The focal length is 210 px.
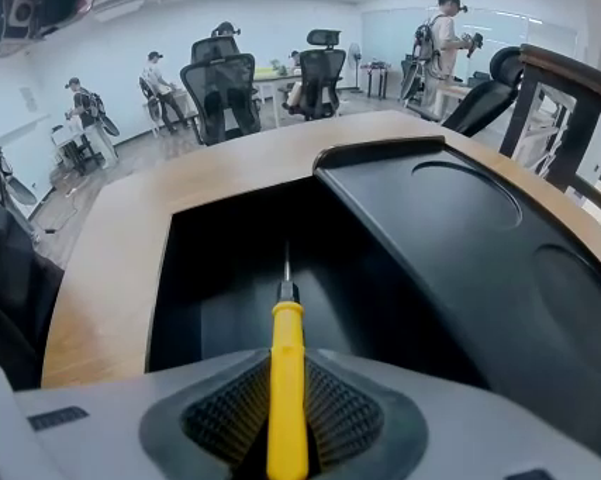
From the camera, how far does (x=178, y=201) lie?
271 millimetres

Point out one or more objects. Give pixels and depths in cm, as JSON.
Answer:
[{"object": "yellow screwdriver", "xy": [285, 379], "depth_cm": 9.5}]

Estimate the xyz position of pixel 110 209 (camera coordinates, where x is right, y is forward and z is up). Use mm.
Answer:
(-318, 279, 55)

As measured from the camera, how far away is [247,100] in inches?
56.95

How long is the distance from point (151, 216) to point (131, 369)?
0.20m

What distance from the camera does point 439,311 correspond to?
7.8 centimetres

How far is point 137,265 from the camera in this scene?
0.619ft

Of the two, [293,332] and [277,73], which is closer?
[293,332]

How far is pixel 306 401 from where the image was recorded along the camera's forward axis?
0.299ft

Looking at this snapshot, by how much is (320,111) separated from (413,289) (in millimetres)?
2442

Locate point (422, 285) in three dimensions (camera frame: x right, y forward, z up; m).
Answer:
(0.054, 0.086, -0.019)

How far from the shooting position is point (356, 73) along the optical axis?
4.55m

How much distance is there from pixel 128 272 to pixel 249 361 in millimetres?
183

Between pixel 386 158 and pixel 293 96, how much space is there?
93.04 inches

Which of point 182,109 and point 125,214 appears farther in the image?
point 182,109

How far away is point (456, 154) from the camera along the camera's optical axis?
6.64 inches

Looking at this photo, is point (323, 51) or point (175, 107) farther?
point (175, 107)

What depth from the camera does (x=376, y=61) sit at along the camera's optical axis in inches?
163.58
